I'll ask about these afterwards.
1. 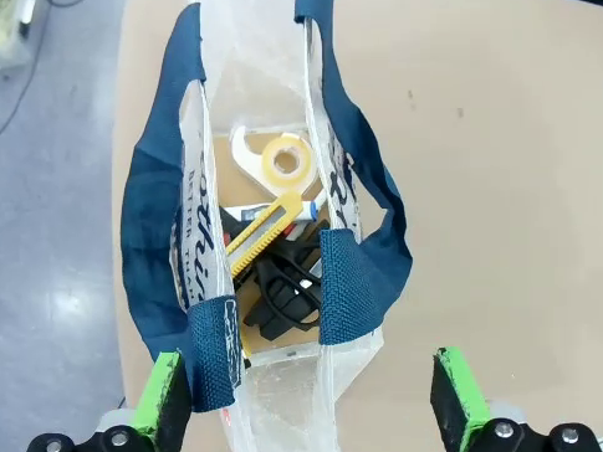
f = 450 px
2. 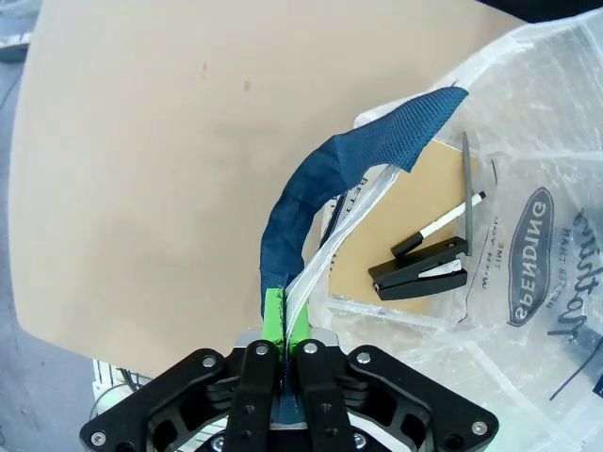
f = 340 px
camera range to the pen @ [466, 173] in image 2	0.38 meters.
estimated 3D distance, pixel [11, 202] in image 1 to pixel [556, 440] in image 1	1.66 meters.
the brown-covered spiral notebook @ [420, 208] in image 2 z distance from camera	0.41 meters.
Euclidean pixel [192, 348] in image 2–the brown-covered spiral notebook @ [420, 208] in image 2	0.35 meters.
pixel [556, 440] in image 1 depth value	0.09 meters.
